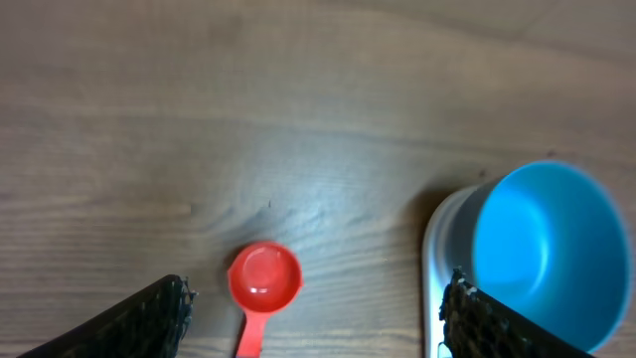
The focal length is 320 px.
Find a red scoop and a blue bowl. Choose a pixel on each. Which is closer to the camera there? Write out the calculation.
Red scoop: pixel (265, 272), depth: about 30.5 cm
Blue bowl: pixel (553, 254), depth: about 34.3 cm
Comparison: 30.5 < 34.3
Answer: red scoop
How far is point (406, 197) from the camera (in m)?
0.365
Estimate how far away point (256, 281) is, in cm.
30.3
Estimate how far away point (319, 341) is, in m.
0.319
